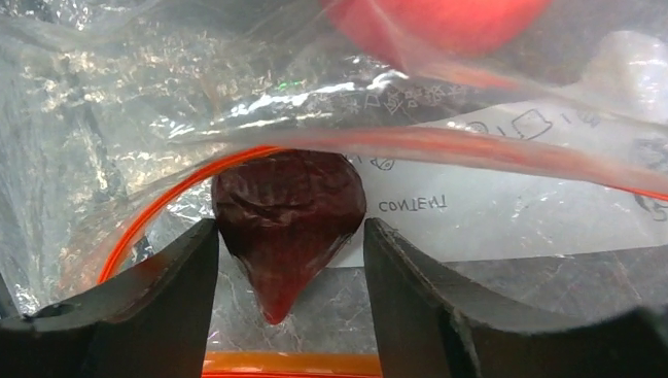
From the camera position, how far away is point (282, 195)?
137 millimetres

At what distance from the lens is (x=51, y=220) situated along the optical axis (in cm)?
16.9

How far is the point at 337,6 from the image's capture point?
159 millimetres

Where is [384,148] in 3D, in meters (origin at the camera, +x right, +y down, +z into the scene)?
(0.017, -0.014, 0.159)

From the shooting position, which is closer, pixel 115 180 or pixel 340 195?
pixel 340 195

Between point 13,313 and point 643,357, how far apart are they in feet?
0.667

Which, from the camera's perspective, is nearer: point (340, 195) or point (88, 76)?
point (340, 195)

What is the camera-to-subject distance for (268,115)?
15.8cm

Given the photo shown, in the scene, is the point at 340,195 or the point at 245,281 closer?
the point at 340,195

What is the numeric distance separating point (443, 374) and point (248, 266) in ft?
0.270

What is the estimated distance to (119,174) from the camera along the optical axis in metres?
0.166

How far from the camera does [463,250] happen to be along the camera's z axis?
6.82 inches

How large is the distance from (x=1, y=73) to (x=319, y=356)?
0.174 m

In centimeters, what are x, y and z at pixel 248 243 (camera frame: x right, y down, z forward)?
(-2.7, 1.7, 13.8)

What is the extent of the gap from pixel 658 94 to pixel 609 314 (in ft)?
0.275

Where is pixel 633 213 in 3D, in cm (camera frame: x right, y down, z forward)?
(11.1, 0.9, 17.5)

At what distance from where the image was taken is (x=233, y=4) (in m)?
0.167

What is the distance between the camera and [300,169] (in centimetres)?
13.9

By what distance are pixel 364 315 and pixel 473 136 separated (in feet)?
0.254

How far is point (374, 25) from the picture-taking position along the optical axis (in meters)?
0.158

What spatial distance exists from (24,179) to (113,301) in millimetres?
130
